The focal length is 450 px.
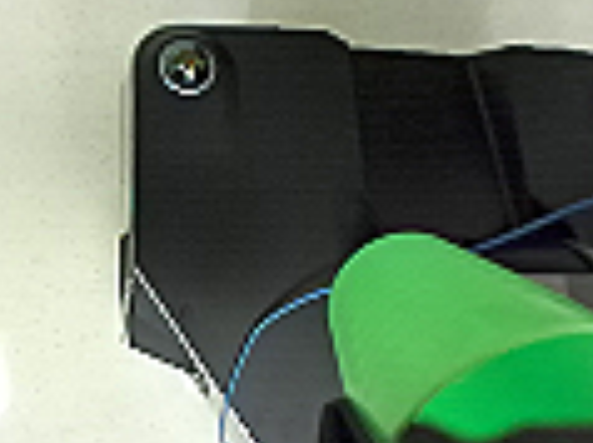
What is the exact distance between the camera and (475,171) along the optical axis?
531mm

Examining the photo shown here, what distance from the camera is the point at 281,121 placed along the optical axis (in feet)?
1.483

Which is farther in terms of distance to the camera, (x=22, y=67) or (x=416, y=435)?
(x=22, y=67)

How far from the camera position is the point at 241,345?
15.47 inches

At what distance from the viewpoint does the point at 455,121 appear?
1.785ft

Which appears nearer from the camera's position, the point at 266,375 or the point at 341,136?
the point at 266,375

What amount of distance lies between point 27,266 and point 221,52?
44.8cm

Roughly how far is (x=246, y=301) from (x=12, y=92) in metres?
0.534

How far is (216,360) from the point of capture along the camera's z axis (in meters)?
0.386

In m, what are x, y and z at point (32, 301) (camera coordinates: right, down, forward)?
(-0.390, 0.118, 0.648)

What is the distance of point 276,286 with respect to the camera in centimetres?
41.3

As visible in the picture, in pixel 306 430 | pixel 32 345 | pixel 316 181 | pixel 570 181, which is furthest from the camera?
pixel 32 345

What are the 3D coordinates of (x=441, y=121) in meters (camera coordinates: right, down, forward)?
(0.168, -0.117, 0.539)

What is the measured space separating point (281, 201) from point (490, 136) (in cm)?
27.9

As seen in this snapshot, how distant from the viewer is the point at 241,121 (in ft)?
1.453

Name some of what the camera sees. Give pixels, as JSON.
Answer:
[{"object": "small round lime-green bowl", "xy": [480, 340]}, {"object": "thin blue cable", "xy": [261, 326]}]

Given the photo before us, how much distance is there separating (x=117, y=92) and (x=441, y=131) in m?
0.485

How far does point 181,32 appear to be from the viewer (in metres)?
0.441
